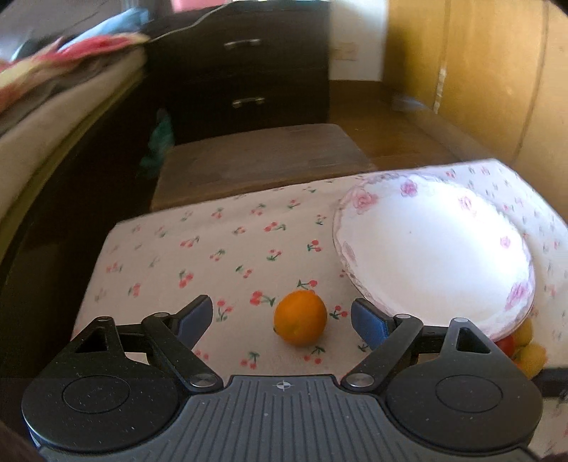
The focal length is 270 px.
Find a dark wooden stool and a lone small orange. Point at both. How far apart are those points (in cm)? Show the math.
Dark wooden stool: pixel (262, 160), depth ≈ 32.5 cm
Lone small orange: pixel (300, 317), depth ≈ 15.1 cm
Gap across the image ≈ 15.0 cm
Depth gap = 32.5 - 15.1 = 17.4 cm
Distance = √(gap across the image² + depth gap²) = √(15.0² + 17.4²) = 23.0 cm
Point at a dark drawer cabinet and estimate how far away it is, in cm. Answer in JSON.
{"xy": [241, 67], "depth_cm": 66.9}
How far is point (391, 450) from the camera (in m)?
0.036
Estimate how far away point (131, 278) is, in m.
0.205
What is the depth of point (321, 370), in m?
0.149
